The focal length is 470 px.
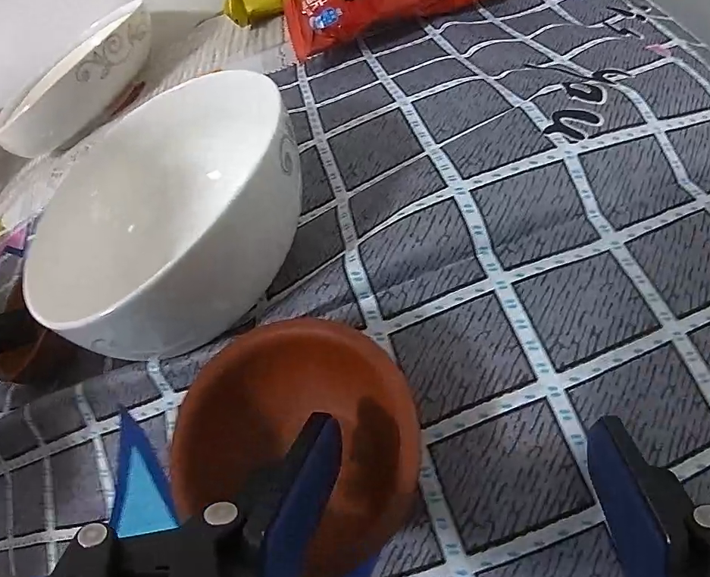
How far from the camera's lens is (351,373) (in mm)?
123

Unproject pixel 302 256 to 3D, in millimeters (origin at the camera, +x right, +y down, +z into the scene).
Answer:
(-20, -12, 179)

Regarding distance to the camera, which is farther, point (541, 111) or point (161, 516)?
point (541, 111)

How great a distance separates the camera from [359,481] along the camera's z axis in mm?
117

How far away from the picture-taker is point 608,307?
0.419ft

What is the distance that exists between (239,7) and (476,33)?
0.22 meters

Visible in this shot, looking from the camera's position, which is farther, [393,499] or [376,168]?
[376,168]

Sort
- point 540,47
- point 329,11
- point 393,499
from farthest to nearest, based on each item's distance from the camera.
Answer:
1. point 329,11
2. point 540,47
3. point 393,499

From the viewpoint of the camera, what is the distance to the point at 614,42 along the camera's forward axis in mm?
194

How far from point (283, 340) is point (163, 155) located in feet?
0.40

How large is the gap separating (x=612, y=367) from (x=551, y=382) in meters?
0.02

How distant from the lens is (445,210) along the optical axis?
0.513ft

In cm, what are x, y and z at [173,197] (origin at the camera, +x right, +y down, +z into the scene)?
(-8.4, -4.0, 19.9)

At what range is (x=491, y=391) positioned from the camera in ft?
0.42

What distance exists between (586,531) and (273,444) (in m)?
0.09

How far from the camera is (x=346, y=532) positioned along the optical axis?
0.11 metres

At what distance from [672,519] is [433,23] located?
29.3 cm

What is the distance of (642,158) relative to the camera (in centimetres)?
14.7

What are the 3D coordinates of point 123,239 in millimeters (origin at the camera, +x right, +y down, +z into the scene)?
(-105, -22, 191)

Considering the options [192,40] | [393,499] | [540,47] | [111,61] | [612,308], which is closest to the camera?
[393,499]

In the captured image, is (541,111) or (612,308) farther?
(541,111)

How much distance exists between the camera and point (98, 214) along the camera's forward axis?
188 mm

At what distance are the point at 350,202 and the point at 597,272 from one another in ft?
0.33
